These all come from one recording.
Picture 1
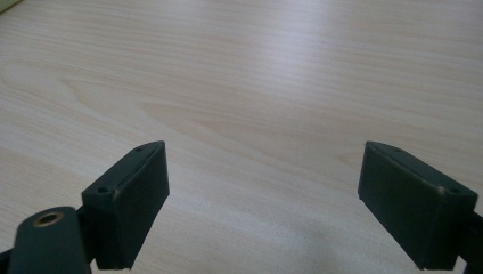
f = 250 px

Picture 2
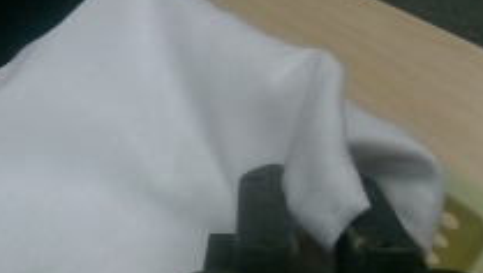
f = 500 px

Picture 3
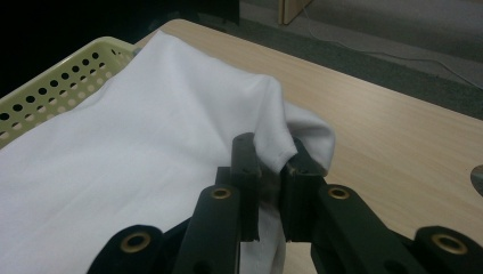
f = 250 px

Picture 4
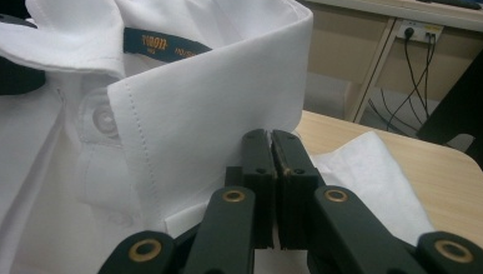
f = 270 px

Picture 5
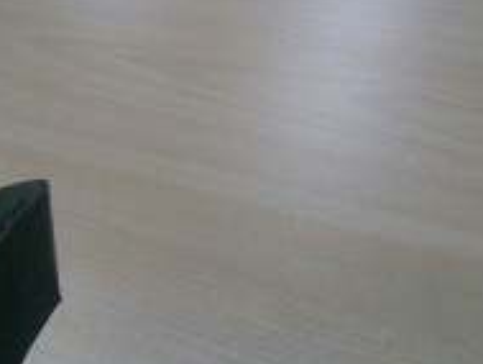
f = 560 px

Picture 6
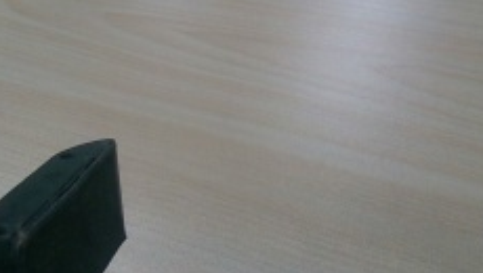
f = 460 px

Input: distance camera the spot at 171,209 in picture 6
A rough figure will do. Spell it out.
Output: Fifteen centimetres
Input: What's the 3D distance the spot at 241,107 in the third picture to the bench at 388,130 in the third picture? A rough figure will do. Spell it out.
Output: Twenty-six centimetres
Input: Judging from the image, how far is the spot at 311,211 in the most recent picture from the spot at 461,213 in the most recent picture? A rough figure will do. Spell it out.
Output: Five centimetres
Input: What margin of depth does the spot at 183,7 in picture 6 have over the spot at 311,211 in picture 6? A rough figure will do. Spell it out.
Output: Ten centimetres
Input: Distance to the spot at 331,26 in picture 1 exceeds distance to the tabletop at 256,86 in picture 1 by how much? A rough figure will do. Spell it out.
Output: Four centimetres
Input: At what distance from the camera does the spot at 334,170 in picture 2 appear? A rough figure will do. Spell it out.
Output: Nine centimetres
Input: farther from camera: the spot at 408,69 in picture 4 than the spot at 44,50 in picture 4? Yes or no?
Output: Yes
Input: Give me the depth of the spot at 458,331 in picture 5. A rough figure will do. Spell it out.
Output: Fourteen centimetres
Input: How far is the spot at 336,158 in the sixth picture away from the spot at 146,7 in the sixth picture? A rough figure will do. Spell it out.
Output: Fifteen centimetres
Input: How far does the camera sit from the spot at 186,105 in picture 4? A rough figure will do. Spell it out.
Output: Eight centimetres
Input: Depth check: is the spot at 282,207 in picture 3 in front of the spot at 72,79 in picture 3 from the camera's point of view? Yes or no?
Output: Yes
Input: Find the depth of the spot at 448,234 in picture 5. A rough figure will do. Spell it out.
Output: Sixteen centimetres
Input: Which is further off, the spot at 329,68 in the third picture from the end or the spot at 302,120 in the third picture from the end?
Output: The spot at 329,68 in the third picture from the end
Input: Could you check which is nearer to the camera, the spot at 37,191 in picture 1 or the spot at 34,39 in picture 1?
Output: The spot at 37,191 in picture 1
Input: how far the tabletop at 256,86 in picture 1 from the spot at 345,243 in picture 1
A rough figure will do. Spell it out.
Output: Twelve centimetres
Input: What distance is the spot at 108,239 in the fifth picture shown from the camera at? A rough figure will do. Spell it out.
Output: Sixteen centimetres
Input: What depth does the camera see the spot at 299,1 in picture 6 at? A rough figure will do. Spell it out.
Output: Twenty-five centimetres
